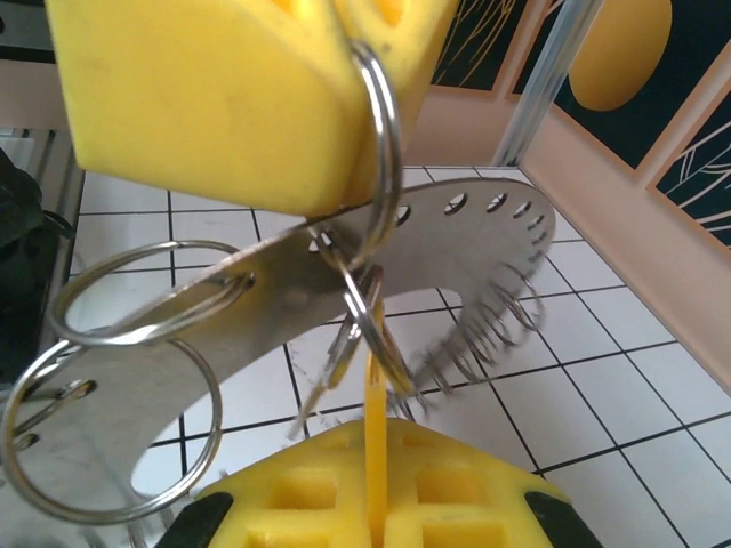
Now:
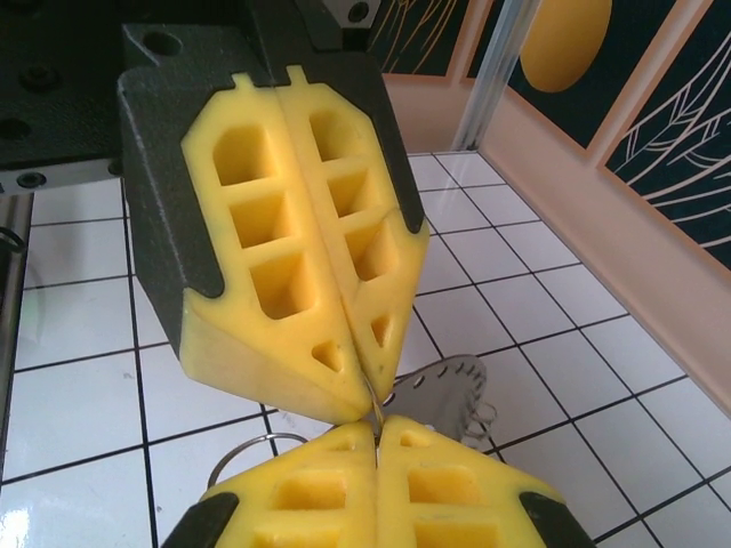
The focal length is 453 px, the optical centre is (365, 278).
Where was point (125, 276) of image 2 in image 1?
[167, 269]
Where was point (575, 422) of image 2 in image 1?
[622, 450]
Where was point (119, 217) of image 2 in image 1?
[162, 211]
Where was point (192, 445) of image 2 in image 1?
[229, 443]
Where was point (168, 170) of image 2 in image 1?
moved
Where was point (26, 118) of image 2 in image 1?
moved
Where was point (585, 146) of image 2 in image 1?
[634, 166]
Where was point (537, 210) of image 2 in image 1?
[579, 229]
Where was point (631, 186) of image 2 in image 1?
[683, 209]
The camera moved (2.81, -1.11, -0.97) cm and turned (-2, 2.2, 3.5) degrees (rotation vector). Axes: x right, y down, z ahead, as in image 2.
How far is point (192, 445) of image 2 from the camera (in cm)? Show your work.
Same point in image 1: (229, 443)
Lens distortion: small
With the camera's turn undone = (229, 443) rotated by (2, -2.2, -3.5) degrees = (222, 436)
Disparity in x = 222 − 192 = 30 px
Pixels from centre = 222 − 365 = -143 px
Depth = (focal length × move right − pixels from centre × move ahead) / disparity = (453 × 2.81 − (-143) × (-0.97)) / 30 = (1272.93 − 138.71) / 30 = 1134.22 / 30 = 37.8 cm
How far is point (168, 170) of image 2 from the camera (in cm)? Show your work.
Same point in image 1: it moved, so can't triangulate
Depth ≈ 7.0 cm
